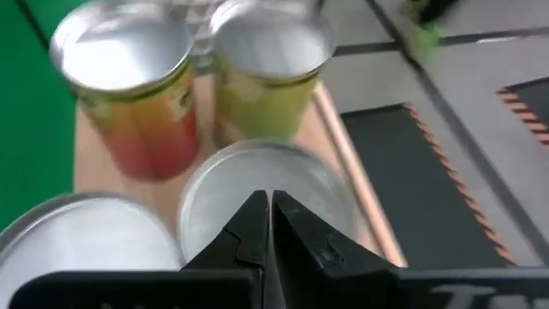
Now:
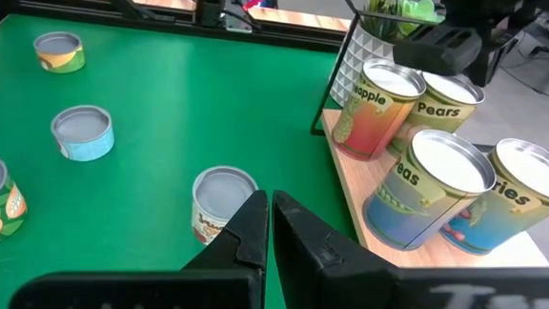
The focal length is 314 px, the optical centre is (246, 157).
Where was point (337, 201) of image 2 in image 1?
hidden
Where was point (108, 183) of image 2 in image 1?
out of view
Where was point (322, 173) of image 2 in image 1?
hidden
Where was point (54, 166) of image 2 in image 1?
out of view
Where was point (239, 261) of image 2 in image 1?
on the gripper
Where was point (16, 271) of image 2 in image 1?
out of view
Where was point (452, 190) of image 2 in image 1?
out of view
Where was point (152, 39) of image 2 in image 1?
out of view
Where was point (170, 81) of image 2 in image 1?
out of view
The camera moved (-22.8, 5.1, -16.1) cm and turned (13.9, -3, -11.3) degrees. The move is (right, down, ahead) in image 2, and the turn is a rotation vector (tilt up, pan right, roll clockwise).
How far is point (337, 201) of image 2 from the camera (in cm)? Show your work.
Same point in image 1: hidden, so can't triangulate
Depth ≈ 38.0 cm
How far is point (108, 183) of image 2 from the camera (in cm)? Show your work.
Same point in image 1: out of view, so can't triangulate
Depth ≈ 34.5 cm
